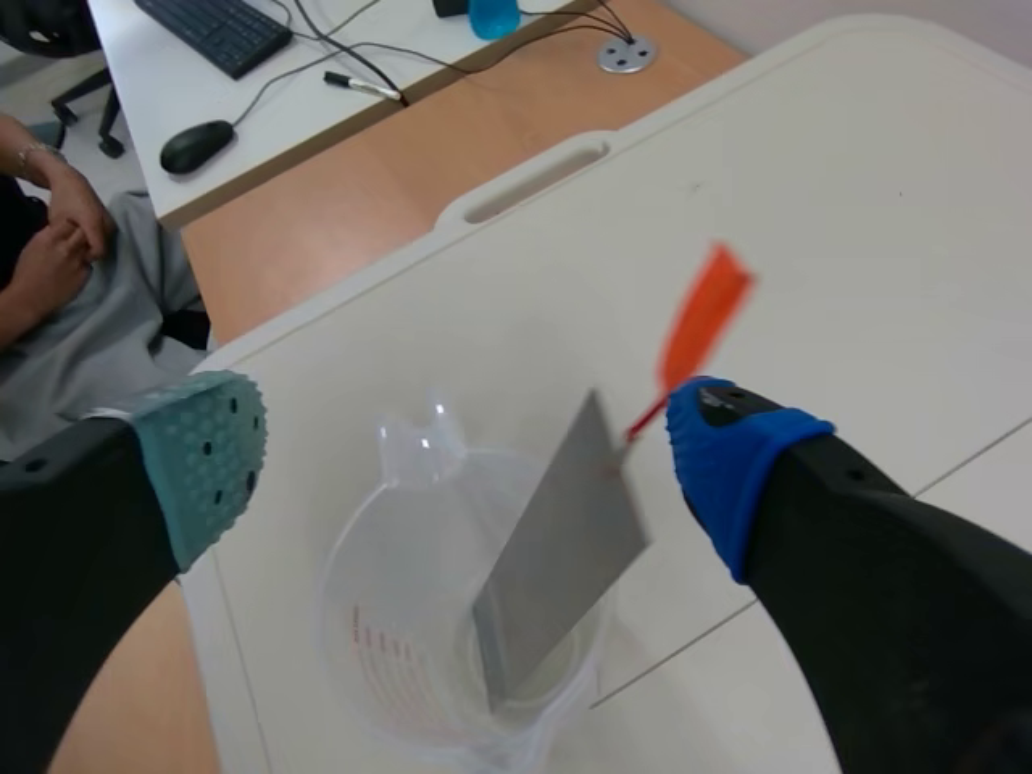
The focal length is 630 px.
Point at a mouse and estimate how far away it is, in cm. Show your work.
Position in the image: (191, 149)
Edges: (164, 166), (229, 123)
Span in the image = √((229 - 164)² + (166 - 123)²) = 78 px
Real span ≈ 10.4 cm
Distance = focal length · real span / span in the image = 630 · 10.4 / 78 = 84.0 cm
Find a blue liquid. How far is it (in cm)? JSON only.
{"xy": [489, 28], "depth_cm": 85.1}
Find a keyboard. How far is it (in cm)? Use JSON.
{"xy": [234, 36], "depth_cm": 96.1}
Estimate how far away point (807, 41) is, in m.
0.418
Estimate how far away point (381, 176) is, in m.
0.766
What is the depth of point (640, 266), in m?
0.354
